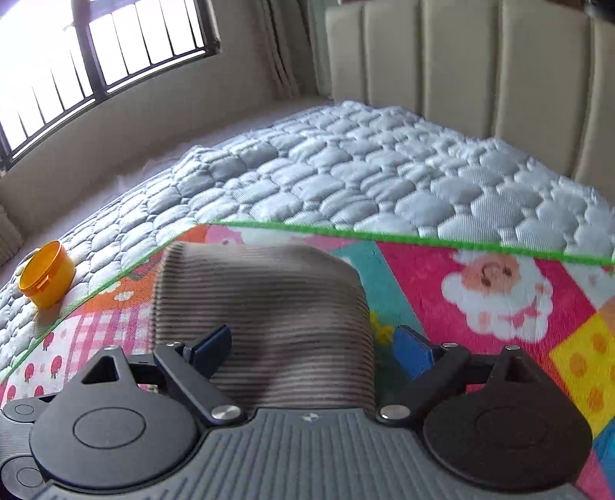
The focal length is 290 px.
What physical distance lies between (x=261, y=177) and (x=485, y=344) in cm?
41.8

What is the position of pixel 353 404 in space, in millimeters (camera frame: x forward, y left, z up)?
(140, -23, -77)

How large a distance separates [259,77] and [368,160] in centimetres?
125.0

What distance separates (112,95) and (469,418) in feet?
5.38

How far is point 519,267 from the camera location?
0.24 meters

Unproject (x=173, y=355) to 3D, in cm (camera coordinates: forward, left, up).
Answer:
(8.0, 4.3, -3.0)

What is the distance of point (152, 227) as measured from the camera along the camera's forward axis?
428 mm

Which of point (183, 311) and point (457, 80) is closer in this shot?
point (183, 311)

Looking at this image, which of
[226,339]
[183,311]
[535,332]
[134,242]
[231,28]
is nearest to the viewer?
[226,339]

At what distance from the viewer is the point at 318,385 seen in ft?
0.49

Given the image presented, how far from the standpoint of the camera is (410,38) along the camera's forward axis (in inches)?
18.68

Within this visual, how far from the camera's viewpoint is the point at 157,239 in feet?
1.29

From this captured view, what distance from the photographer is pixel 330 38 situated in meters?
0.66

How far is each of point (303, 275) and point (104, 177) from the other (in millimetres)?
1443

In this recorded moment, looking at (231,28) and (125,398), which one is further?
(231,28)

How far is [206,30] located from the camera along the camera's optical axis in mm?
1078

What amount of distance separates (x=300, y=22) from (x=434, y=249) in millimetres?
1545

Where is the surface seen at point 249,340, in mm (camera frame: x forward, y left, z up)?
(173, 38, -49)

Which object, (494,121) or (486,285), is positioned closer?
(486,285)

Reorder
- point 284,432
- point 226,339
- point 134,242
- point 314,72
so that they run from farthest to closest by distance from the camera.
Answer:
point 314,72 > point 134,242 > point 226,339 > point 284,432

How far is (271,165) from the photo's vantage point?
1.649ft

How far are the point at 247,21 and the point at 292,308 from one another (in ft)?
5.25

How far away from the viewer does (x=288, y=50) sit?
4.028 ft
